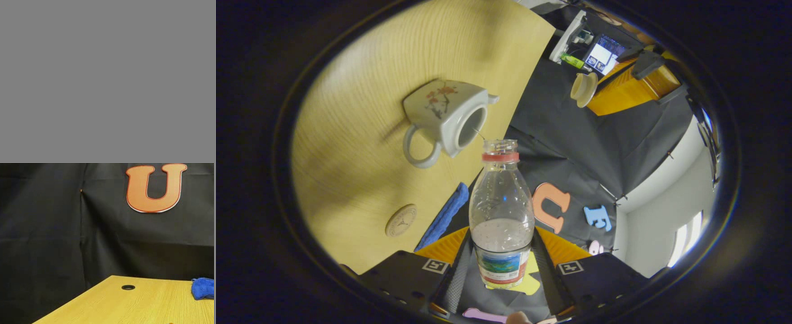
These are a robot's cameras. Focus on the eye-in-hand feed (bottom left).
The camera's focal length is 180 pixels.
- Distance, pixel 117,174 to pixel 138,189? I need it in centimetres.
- 18.6 cm
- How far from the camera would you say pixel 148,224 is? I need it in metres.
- 0.806 m
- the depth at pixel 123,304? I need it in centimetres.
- 49.4 cm
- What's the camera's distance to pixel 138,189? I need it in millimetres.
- 856 mm
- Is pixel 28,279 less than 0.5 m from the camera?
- No
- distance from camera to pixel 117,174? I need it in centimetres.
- 93.2 cm
